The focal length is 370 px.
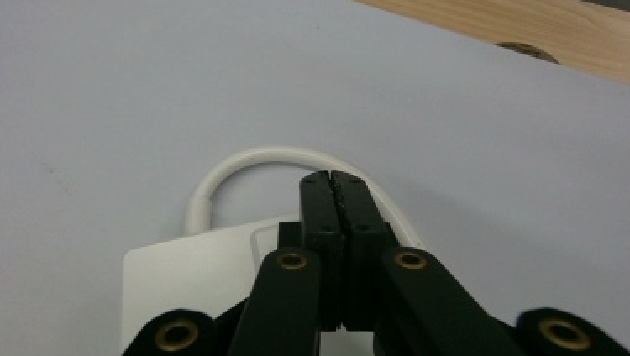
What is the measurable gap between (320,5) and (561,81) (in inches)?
5.42

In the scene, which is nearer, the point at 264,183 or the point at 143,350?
the point at 143,350

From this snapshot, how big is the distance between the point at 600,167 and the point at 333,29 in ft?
0.482

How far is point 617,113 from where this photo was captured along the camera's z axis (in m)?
0.178

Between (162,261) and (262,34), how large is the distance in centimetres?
14.5

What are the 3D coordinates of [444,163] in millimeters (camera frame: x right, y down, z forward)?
(56, -6, 163)

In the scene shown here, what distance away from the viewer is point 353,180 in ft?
0.336

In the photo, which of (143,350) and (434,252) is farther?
(434,252)

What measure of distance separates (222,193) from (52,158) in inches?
3.34

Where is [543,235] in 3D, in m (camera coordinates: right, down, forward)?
(0.089, 0.023, 0.146)

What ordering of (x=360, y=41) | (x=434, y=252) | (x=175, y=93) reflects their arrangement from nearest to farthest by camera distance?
(x=434, y=252)
(x=175, y=93)
(x=360, y=41)

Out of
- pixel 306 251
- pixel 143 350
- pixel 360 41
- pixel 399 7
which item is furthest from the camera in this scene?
pixel 399 7

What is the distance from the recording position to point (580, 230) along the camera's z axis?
0.147m

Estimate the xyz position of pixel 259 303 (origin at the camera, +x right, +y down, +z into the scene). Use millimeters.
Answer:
(-9, 21, 60)

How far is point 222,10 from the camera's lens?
0.722 feet

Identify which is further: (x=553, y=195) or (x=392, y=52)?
(x=392, y=52)

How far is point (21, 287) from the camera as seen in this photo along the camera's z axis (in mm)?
133

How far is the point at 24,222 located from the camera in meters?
0.147

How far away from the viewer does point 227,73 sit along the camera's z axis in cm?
19.2

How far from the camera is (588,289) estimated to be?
13.5 cm

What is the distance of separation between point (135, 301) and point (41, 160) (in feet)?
0.334

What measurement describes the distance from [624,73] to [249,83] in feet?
0.710

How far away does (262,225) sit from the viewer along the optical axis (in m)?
0.120
